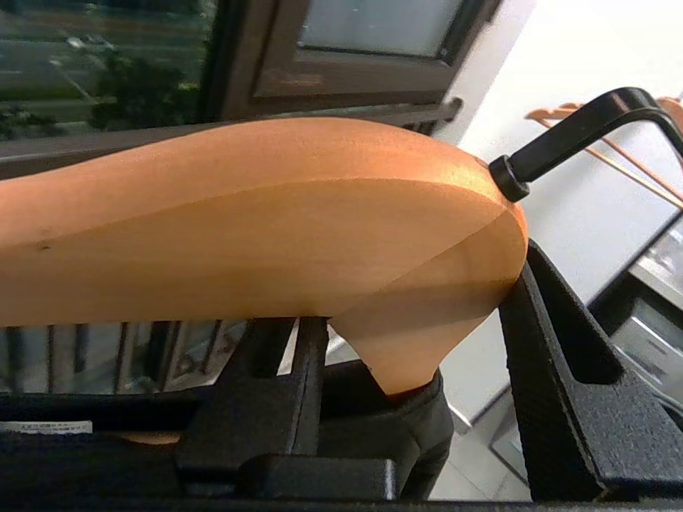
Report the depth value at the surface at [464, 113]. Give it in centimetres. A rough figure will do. 126 centimetres or so.
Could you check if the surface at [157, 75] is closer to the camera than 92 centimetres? yes
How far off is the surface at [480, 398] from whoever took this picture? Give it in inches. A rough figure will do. Approximately 65 inches.
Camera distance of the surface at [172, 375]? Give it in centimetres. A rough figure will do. The depth is 110 centimetres.
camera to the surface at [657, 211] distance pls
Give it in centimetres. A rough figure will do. That's 111 centimetres.
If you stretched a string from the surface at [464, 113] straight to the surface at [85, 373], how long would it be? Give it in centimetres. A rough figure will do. About 108 centimetres, straight-line.
